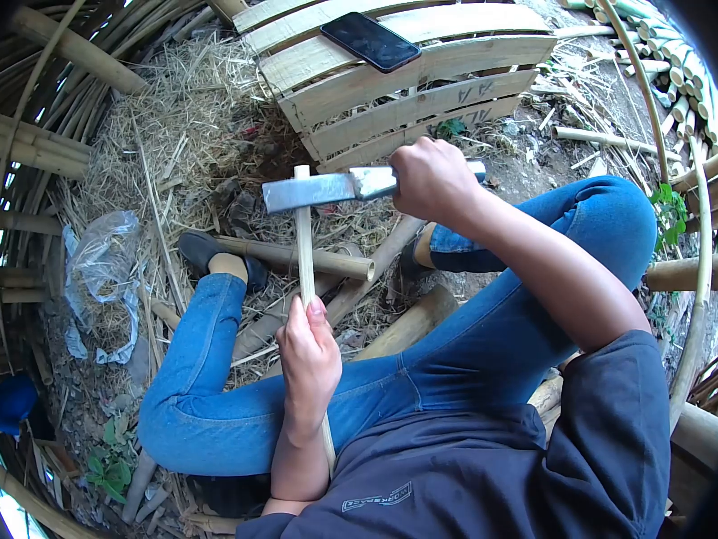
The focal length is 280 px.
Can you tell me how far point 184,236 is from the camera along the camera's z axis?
0.625 metres

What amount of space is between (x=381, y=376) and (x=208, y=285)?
0.398m

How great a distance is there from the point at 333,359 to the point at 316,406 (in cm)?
5.4

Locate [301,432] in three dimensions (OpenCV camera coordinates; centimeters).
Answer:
(-6.2, 18.3, 26.7)

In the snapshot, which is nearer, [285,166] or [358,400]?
[358,400]

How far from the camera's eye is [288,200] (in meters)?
0.257

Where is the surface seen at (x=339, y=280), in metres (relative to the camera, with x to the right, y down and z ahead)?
(-0.044, 0.025, 0.613)

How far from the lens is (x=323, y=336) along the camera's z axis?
28.9 centimetres

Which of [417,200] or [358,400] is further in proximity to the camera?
[358,400]

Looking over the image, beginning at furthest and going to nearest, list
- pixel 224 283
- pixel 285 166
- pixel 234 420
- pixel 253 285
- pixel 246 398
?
pixel 285 166
pixel 253 285
pixel 224 283
pixel 246 398
pixel 234 420

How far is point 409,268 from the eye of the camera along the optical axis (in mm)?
613

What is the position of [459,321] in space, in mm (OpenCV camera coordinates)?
(148, 75, 383)

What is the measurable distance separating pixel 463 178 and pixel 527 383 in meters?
0.284

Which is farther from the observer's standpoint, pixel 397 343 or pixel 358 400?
pixel 397 343

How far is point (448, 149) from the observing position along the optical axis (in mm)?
278

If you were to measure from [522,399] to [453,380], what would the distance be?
0.124m

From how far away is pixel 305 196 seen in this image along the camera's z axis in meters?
0.263

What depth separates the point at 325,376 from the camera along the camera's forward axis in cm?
27.0

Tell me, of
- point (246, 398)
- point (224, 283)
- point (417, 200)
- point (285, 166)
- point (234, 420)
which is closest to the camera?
point (417, 200)

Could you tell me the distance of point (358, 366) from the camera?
438mm

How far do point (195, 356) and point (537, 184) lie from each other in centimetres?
91.2

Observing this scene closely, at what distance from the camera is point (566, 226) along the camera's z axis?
256mm

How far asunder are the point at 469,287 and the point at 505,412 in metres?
0.351
